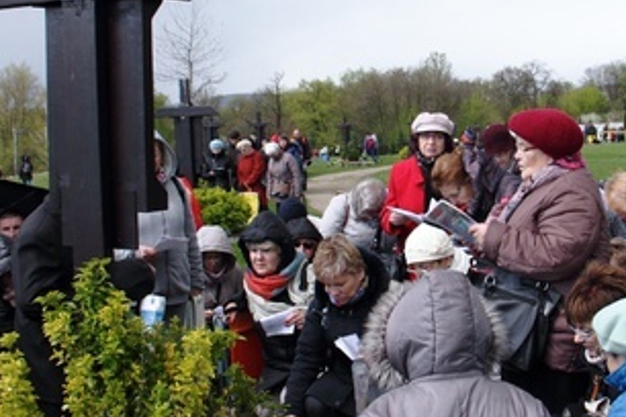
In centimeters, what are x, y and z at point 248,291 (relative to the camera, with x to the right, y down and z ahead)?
(-41, 54, 678)

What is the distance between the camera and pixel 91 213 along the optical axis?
453cm

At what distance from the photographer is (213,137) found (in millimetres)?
26402

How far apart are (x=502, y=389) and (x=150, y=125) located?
210 centimetres

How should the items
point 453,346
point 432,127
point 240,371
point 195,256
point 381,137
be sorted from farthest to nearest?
point 381,137 > point 432,127 > point 195,256 > point 240,371 > point 453,346

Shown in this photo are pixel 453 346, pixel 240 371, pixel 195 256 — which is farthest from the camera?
pixel 195 256

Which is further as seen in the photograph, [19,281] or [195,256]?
[195,256]

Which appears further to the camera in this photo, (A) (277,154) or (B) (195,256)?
(A) (277,154)

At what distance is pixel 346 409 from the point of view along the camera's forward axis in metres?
5.32

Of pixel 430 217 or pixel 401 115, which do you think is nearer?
pixel 430 217

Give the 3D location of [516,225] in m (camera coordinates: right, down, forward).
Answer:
(0.95, 0.08, 4.76)

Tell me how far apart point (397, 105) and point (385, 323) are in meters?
64.9

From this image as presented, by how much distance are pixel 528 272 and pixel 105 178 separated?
6.27 ft

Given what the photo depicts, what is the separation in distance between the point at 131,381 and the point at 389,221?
3.28 metres

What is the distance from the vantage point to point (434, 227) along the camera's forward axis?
18.0 ft

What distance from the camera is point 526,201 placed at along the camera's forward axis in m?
4.79

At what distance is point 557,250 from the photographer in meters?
4.53

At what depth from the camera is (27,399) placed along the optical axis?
3777mm

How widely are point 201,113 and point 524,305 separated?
15733 millimetres

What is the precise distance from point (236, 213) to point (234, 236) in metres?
0.39

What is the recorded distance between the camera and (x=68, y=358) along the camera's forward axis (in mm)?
4116

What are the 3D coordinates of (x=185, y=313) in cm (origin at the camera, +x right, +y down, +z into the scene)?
(-73, 61, 606)

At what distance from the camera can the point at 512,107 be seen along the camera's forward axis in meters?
78.0
